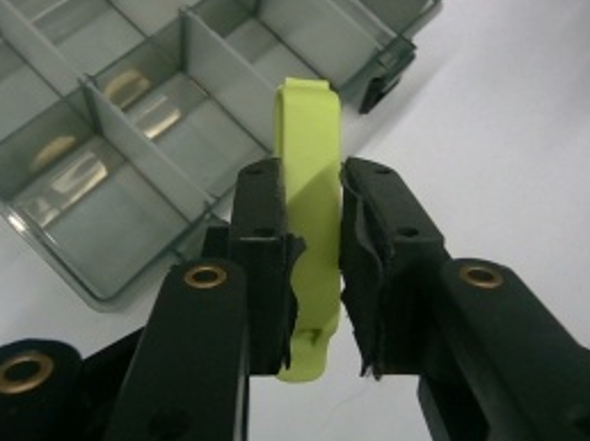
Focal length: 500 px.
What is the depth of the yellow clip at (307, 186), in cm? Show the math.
Physical span ≈ 6.1 cm
Endpoints: (307, 81), (307, 380)
Apparent span = 380 − 81 = 299 px
Depth = focal length × physical span / apparent span = 500 × 6.1 / 299 = 10.2 cm
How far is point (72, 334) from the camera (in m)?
0.188
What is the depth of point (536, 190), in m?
0.249
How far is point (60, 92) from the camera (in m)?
0.211
